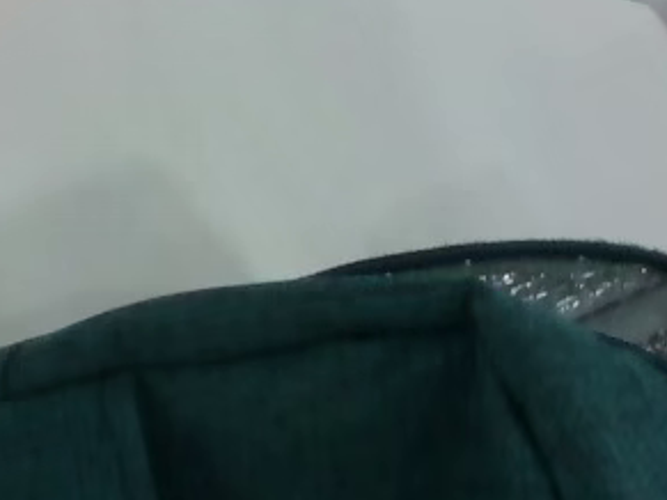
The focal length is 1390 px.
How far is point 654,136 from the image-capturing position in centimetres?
80.3

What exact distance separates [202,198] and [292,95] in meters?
0.085

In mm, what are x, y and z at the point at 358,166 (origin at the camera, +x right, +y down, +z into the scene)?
(10, -33, 563)

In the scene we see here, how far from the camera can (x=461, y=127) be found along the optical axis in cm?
64.1

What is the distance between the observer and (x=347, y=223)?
54.1cm

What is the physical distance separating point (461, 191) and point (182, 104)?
6.62 inches

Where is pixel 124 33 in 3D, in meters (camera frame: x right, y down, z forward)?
(-0.072, -0.074, 0.483)

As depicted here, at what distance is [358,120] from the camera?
0.577m

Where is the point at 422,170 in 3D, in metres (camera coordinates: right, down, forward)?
(0.037, -0.033, 0.599)

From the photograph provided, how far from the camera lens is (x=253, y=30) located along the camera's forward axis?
21.46 inches

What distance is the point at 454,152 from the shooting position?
62.7 cm

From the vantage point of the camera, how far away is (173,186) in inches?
18.48

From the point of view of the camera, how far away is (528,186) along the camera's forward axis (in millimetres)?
667

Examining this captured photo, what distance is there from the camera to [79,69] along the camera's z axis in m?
0.457
